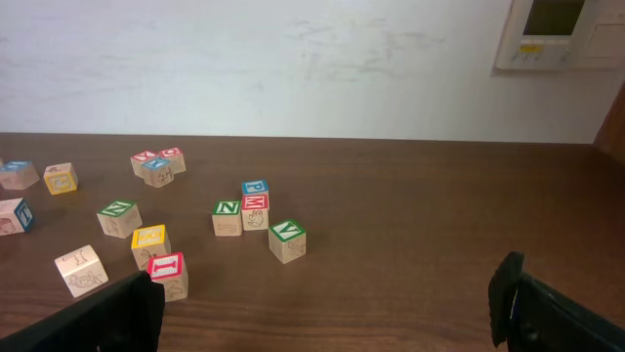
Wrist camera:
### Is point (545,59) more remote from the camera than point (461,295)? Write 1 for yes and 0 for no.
1

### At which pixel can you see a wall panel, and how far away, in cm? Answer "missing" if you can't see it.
(565,35), 53.1 cm

